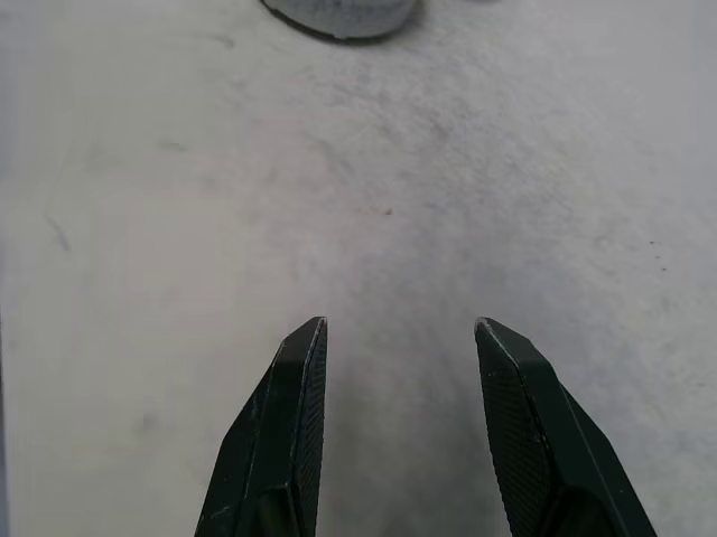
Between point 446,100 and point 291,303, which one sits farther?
point 446,100

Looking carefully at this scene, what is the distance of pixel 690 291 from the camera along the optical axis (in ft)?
0.675

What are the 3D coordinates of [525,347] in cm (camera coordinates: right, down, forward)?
(3.4, 1.5, 8.6)

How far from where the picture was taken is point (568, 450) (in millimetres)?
64

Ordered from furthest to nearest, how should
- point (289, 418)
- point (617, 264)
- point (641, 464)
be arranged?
point (617, 264)
point (641, 464)
point (289, 418)

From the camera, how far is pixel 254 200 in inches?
6.08

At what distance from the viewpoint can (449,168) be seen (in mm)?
190

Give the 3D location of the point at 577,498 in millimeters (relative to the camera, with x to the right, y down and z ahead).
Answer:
(31, 32, 60)

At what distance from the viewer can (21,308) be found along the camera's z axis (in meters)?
0.118

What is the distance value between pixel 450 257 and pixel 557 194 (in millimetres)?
75

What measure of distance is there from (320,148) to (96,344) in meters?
0.104

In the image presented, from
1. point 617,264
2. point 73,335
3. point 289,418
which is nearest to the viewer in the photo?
point 289,418

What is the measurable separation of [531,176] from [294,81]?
0.378 ft

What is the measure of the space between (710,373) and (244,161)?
0.211m

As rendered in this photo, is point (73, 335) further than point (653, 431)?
No

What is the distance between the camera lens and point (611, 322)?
0.181m

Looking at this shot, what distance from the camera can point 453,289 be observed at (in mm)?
164

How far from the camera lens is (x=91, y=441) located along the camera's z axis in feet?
0.356

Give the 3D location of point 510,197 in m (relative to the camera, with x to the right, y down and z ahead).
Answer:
(0.069, -0.031, 0.194)

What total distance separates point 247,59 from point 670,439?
0.223 m

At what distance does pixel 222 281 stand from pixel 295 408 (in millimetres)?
76

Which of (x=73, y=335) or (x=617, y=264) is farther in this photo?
(x=617, y=264)

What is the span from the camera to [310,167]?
6.61 inches
